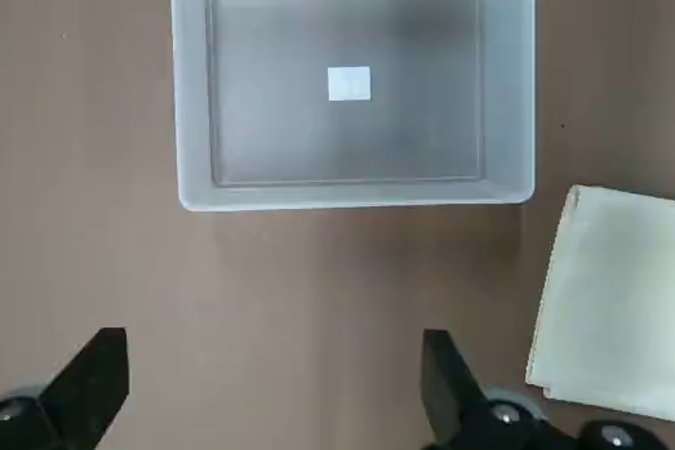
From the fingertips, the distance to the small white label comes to 42.5 cm.
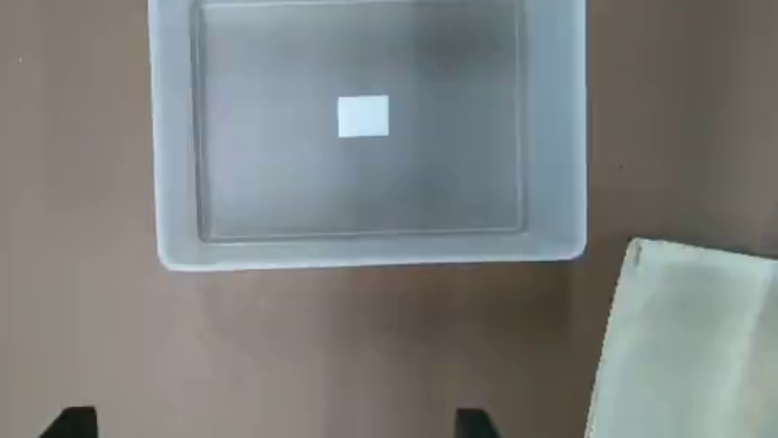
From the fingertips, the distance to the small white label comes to 42.6 cm.
